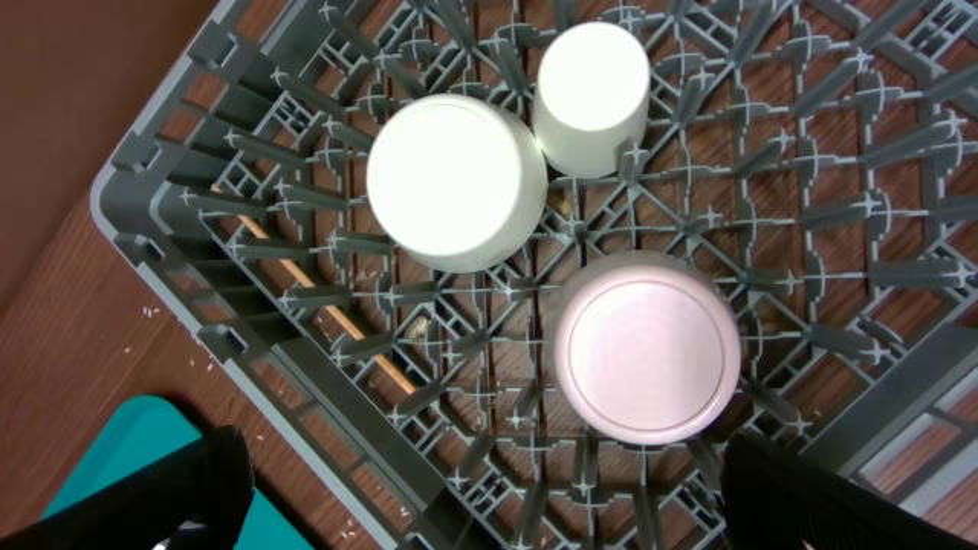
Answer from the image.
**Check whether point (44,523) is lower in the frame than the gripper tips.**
yes

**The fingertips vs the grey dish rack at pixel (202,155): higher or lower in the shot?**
lower

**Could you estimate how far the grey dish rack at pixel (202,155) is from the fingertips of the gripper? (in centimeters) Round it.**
40

